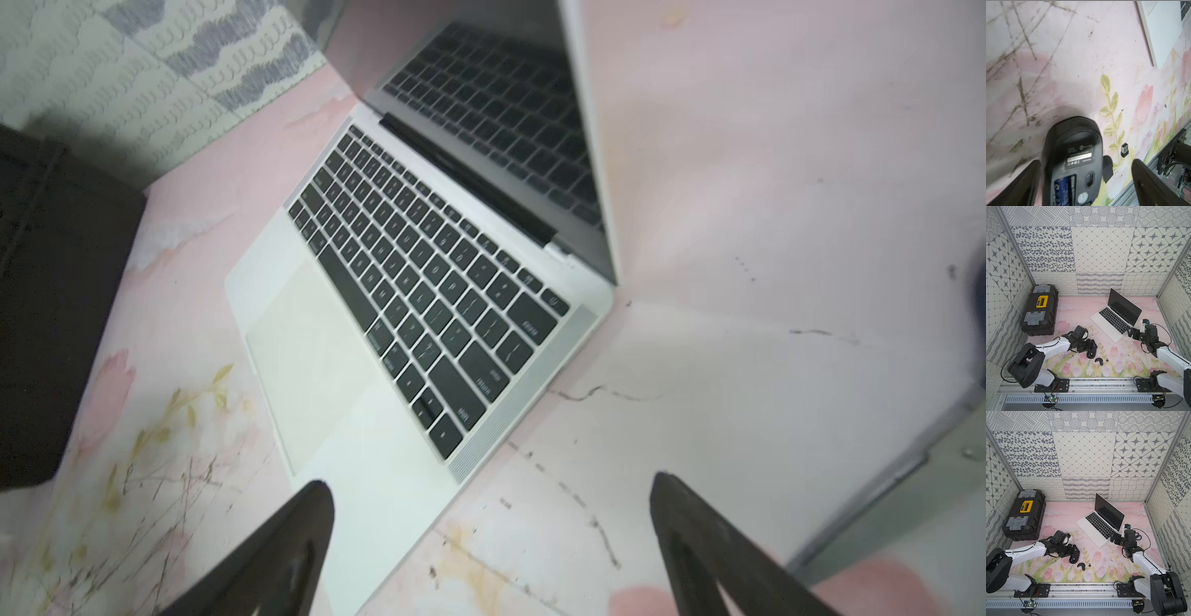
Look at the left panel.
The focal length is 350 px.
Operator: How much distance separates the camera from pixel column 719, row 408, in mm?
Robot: Around 143 mm.
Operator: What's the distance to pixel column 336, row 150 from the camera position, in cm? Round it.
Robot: Around 33 cm.
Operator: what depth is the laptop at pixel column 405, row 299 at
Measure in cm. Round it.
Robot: Around 23 cm.
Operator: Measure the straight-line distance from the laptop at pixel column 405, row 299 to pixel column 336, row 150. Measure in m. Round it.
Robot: Around 0.19 m.
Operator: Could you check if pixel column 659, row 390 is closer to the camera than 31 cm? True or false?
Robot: True.
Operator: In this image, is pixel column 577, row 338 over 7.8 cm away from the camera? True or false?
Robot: True.
